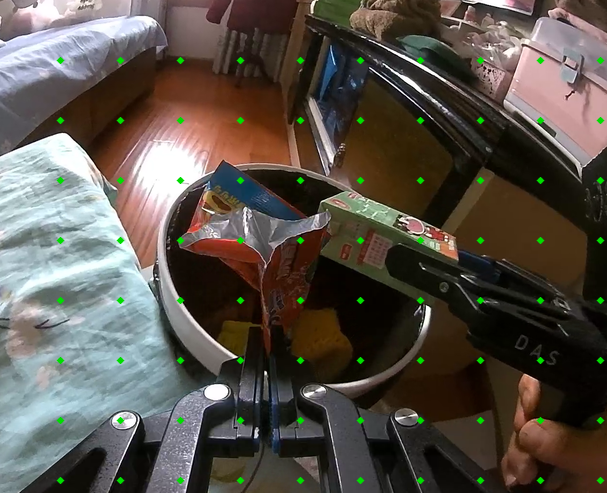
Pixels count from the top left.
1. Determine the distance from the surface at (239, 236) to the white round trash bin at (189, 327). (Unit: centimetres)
Looks like 6.1 cm.
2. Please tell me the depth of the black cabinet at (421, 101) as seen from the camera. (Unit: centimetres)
Roughly 34.3 cm.
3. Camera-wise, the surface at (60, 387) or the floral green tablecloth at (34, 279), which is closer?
Going with the surface at (60, 387).
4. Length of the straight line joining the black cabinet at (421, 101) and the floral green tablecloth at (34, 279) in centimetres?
45.5 cm
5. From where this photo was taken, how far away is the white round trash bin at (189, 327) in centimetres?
13.6 cm, roughly.
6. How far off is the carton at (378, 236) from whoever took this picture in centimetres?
It's roughly 16.3 cm from the lens.
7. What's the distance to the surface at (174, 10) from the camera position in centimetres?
It's about 168.1 cm away.
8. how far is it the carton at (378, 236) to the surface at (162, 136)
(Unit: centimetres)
Estimated: 133.0 cm.
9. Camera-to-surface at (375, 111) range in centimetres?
The camera is 47.8 cm from the surface at (375, 111).
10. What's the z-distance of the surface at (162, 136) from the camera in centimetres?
Its depth is about 119.2 cm.
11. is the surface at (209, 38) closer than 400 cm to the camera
Yes.
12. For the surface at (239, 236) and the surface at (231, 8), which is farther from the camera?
Probably the surface at (231, 8).
